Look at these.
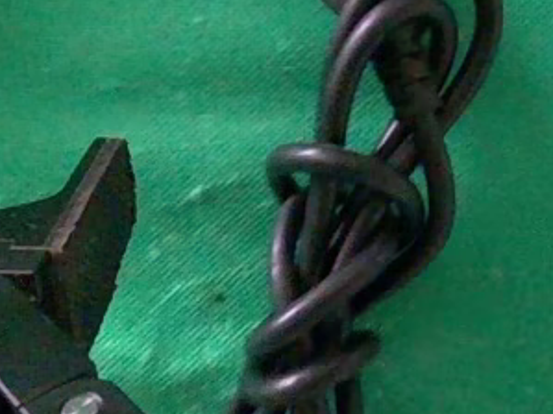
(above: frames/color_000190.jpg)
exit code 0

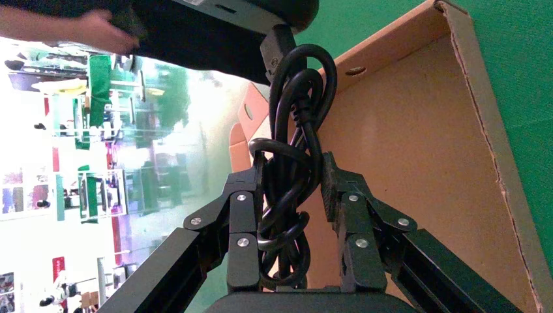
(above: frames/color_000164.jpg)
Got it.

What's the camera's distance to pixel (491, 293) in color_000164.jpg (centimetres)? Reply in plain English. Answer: The depth is 7.7 cm.
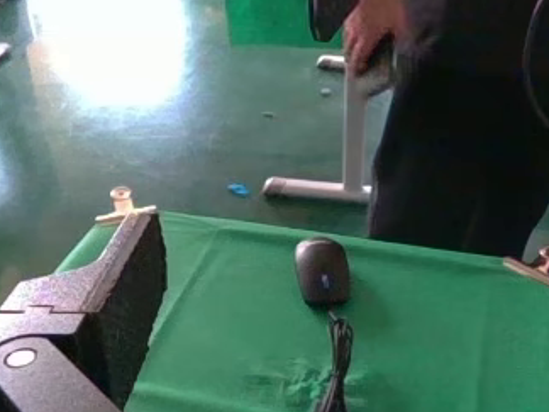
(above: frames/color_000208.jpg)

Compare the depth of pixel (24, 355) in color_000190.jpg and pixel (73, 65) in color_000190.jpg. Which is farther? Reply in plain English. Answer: Pixel (73, 65) in color_000190.jpg, I'd say.
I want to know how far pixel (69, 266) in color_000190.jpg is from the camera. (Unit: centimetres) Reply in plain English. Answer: Pixel (69, 266) in color_000190.jpg sits about 12.7 cm away.
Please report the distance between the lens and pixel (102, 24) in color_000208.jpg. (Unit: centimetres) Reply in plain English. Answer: 342.6 cm, roughly.
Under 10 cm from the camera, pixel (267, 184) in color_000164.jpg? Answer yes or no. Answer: no
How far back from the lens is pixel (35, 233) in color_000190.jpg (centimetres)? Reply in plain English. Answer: It's about 12.8 cm away.
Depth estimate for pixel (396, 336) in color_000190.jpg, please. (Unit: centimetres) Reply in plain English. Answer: About 22.5 cm.
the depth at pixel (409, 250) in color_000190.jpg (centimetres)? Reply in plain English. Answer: About 19.4 cm.
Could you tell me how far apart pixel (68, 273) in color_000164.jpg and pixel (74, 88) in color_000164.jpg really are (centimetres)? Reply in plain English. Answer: Approximately 230.3 cm.
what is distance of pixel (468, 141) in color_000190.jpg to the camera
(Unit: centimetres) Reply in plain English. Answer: I'd say 21.2 cm.
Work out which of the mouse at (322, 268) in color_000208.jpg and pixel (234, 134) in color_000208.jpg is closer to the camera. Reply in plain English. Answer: That's the mouse at (322, 268) in color_000208.jpg.
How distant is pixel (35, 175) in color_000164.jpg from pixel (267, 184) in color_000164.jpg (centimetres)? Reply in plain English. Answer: Just about 432.3 cm.
